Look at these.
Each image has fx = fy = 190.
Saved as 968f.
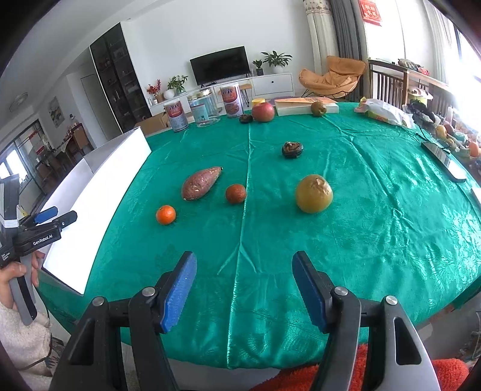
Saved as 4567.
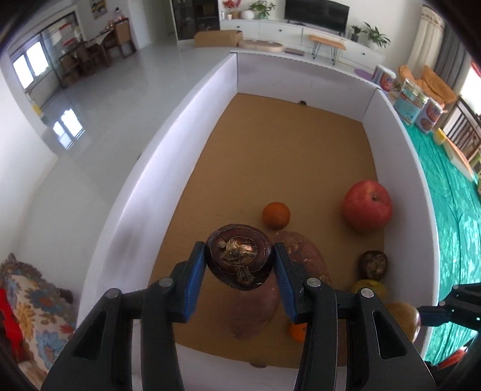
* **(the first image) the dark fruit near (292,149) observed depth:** 13 inches
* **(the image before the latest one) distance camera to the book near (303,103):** 20 inches
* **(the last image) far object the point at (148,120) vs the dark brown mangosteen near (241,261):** the point at (148,120)
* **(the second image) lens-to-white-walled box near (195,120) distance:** 9 inches
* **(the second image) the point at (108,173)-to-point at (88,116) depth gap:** 15 inches
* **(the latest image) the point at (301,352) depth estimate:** 6 inches
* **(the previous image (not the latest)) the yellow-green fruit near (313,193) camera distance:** 9 inches
